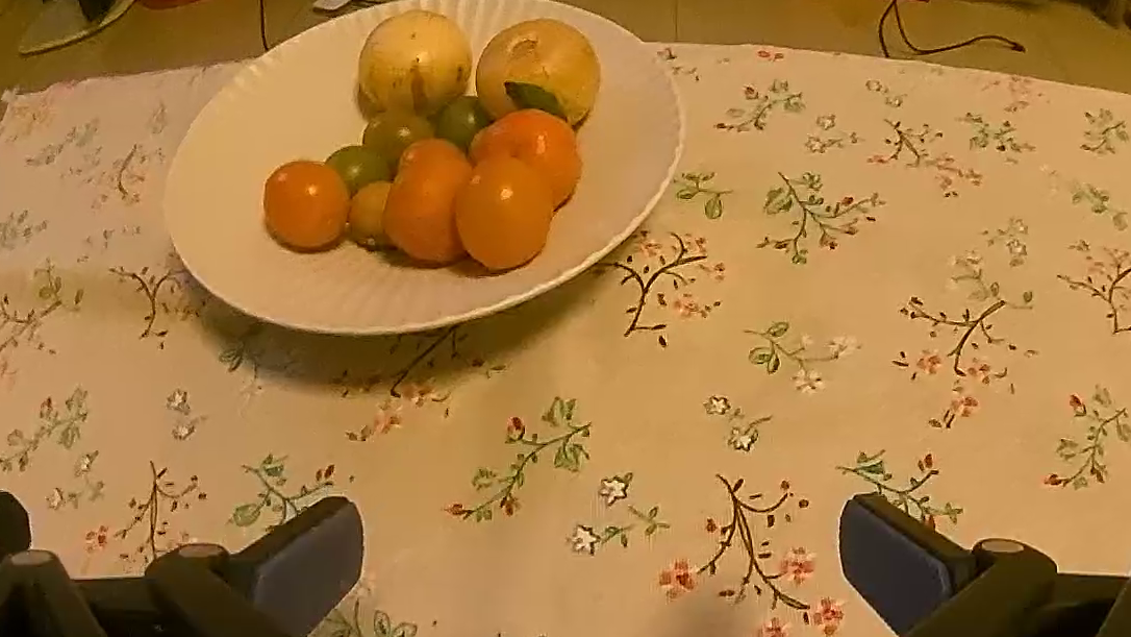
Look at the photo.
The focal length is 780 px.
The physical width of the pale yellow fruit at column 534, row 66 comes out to 4.9 centimeters.
